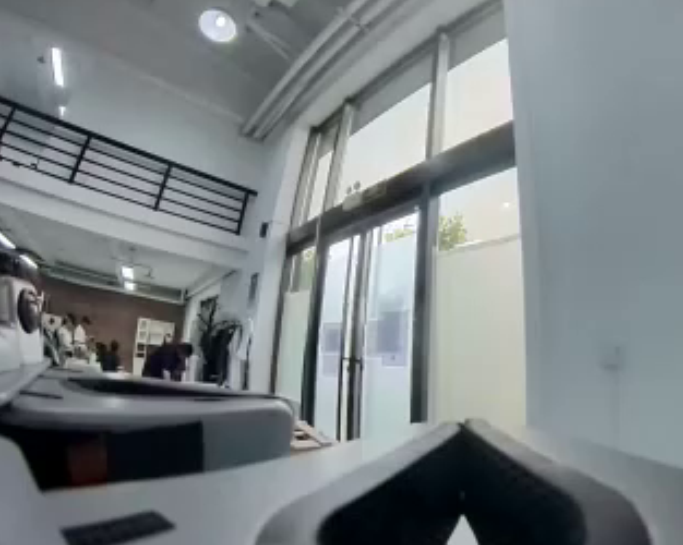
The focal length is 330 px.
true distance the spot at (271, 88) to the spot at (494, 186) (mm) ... 4784
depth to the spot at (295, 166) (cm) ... 477
